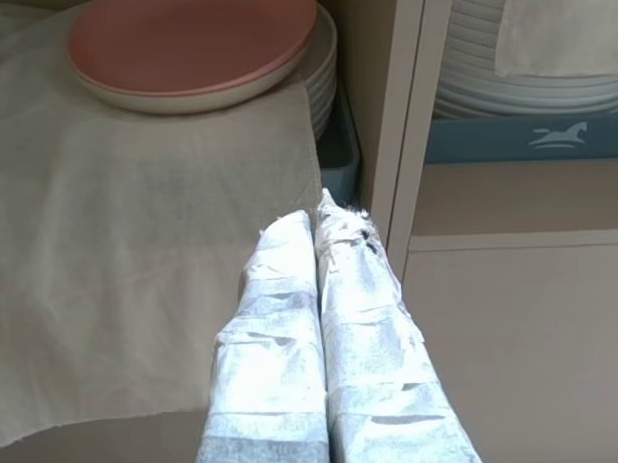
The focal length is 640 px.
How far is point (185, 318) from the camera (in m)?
0.488
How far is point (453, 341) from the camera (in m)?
0.537
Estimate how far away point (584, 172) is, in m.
0.509
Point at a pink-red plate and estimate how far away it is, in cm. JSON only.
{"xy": [202, 26], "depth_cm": 52.5}
